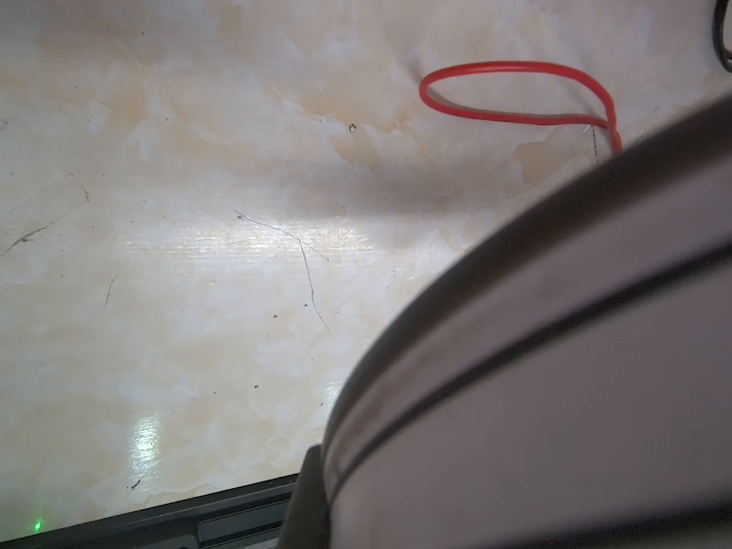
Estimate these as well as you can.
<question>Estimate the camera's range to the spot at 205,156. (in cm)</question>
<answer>16.5 centimetres, roughly.</answer>
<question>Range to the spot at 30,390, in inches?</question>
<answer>Its depth is about 7.4 inches.</answer>
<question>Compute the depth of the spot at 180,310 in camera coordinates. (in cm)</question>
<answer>Looks like 19.7 centimetres.</answer>
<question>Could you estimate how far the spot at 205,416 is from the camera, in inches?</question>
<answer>Around 9.4 inches.</answer>
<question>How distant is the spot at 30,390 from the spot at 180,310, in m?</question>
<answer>roughly 0.081 metres</answer>
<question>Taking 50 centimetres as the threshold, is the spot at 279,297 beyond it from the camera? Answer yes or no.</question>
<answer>No</answer>
